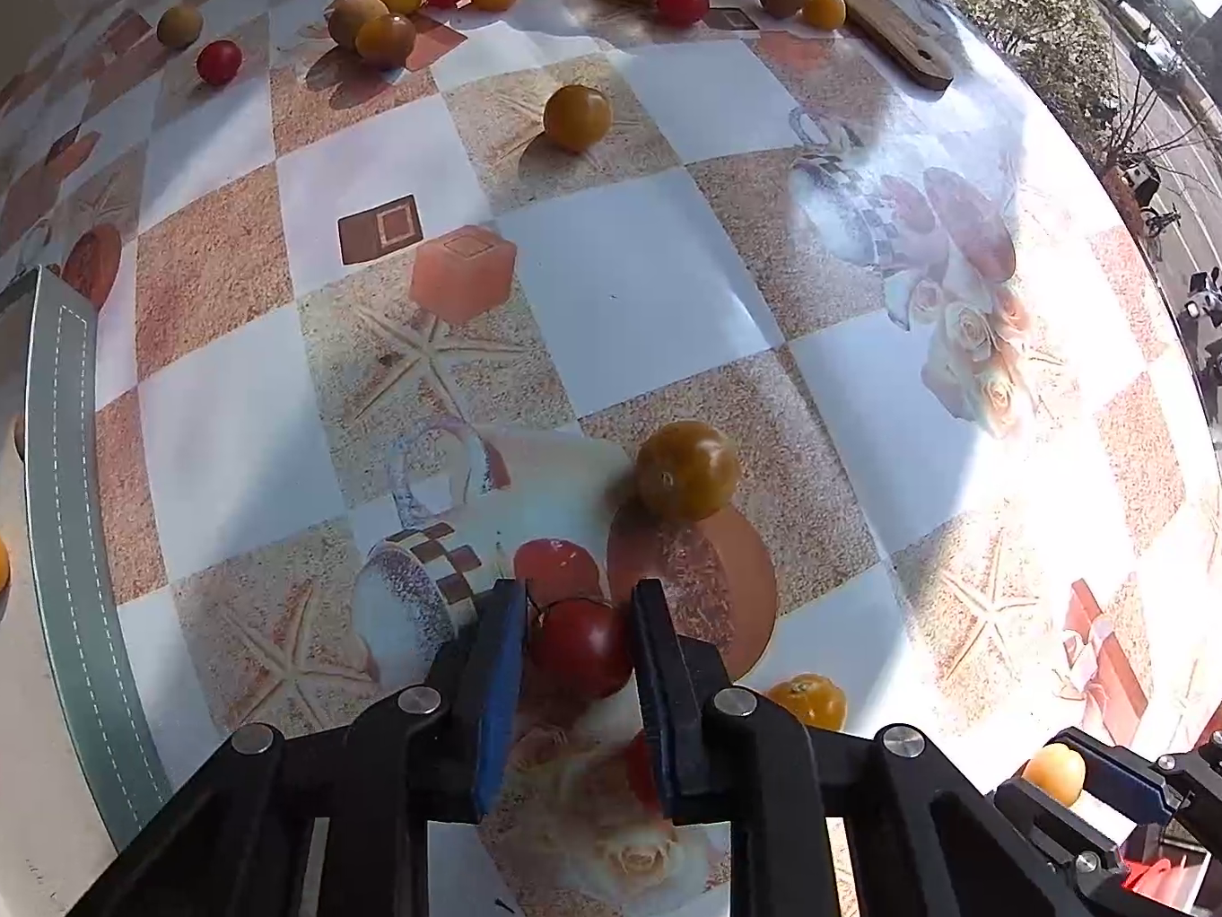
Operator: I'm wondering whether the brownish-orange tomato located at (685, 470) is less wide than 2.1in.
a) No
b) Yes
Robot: b)
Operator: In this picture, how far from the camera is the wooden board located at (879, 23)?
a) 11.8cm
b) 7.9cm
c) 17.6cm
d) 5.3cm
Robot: c)
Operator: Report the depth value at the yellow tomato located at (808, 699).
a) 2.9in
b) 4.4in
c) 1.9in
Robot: b)
